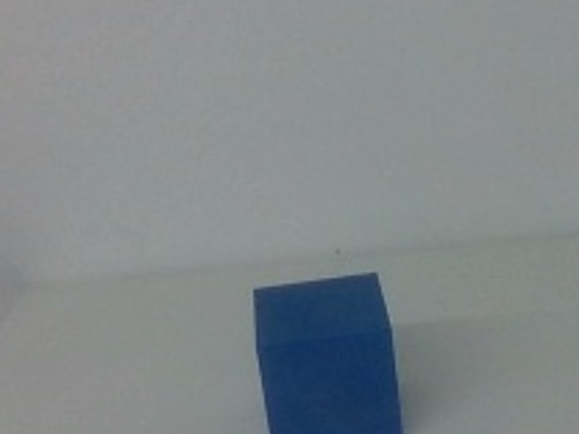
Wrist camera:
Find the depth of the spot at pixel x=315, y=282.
51.8cm

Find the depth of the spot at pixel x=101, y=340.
61.7cm

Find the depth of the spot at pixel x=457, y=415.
50.1cm

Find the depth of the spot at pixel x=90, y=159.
65.4cm

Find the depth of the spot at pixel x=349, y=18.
61.6cm

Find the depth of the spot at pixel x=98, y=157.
65.3cm

